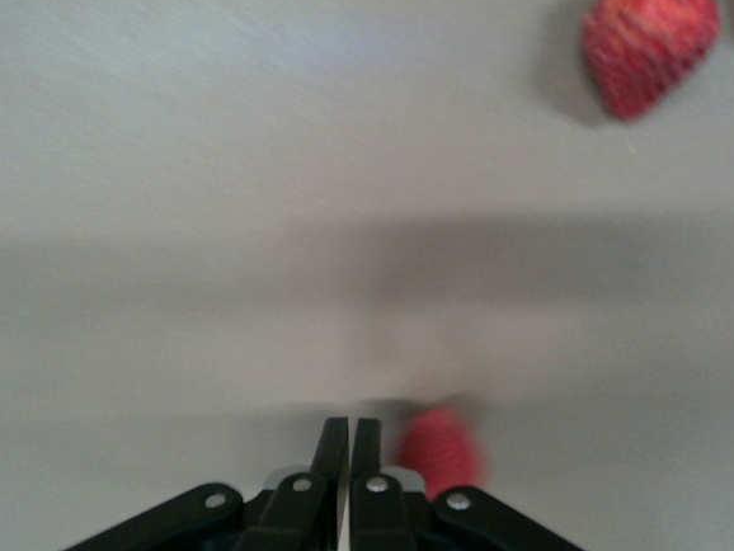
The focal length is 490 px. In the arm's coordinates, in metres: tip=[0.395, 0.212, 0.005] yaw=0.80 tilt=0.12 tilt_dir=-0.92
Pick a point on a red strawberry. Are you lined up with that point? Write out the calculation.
Red strawberry: at (652, 27)
Going straight down, the gripper lands at: (358, 424)
Error right in the image ≈ 0.076 m
Error up in the image ≈ 0.125 m
Image right, in the arm's axes = (cos(yaw), sin(yaw)) = (cos(0.80), sin(0.80)) = (0.697, 0.717)
Image up, in the arm's axes = (-sin(yaw), cos(yaw)) = (-0.717, 0.697)
Move = error right × image right + error up × image up = 0.076 × (0.697, 0.717) + 0.125 × (-0.717, 0.697) = (-0.037, 0.142) m
Goal = tip + move = (0.395, 0.212) + (-0.037, 0.142) = (0.358, 0.354) m
Length of the move = √((-0.037)² + 0.142²) = 0.147 m
Lined up (within 0.02 m)? 0.147 ≥ 0.02, so no
